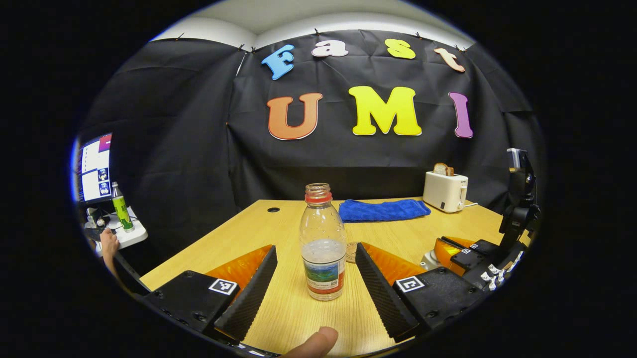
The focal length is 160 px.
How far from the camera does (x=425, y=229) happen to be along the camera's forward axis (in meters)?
0.37

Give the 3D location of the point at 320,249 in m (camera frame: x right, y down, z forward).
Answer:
(0.003, 0.079, 0.146)

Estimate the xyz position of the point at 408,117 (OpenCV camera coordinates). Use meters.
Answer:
(0.429, -0.339, 0.598)

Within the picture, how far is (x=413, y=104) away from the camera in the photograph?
0.58 metres

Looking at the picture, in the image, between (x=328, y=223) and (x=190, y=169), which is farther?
(x=190, y=169)

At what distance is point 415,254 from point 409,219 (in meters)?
0.21

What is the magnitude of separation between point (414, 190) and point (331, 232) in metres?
0.69

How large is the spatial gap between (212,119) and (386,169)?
0.93m

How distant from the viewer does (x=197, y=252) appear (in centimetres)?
26.5

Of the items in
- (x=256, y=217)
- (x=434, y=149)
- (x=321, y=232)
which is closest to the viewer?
(x=321, y=232)

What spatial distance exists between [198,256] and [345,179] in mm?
629

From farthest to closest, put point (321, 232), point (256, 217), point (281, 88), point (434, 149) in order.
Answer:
1. point (281, 88)
2. point (434, 149)
3. point (256, 217)
4. point (321, 232)

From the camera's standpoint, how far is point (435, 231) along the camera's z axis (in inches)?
13.55

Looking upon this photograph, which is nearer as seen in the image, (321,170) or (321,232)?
(321,232)

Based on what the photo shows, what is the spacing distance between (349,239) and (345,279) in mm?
148

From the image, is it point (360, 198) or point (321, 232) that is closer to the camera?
point (321, 232)

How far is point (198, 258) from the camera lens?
0.795 feet

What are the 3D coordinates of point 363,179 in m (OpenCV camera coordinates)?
(0.201, -0.005, 0.673)

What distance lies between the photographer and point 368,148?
25.62 inches

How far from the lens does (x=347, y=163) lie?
665 millimetres

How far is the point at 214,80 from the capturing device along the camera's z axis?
1.948 ft

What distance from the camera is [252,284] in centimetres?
7.6

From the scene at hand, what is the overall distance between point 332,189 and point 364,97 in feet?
1.70
